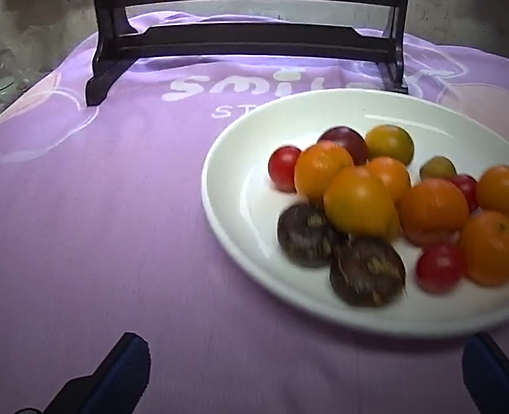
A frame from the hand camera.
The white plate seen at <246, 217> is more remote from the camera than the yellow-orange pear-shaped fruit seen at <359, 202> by 5.6 cm.
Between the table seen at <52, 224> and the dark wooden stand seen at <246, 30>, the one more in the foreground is the table.
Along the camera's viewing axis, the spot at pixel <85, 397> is 8.0 cm out.
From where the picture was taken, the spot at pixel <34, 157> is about 33.7 cm away.
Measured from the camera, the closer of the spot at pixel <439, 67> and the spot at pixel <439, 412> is the spot at pixel <439, 412>.
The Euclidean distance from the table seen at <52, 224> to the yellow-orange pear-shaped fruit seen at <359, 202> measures 22.1 cm.
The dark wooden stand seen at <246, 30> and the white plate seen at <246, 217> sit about 27.1 cm from each other.
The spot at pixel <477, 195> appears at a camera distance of 22.9 cm.
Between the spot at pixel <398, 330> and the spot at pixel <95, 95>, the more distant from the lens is the spot at pixel <95, 95>.
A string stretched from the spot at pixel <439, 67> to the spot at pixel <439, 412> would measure 43.8 cm.
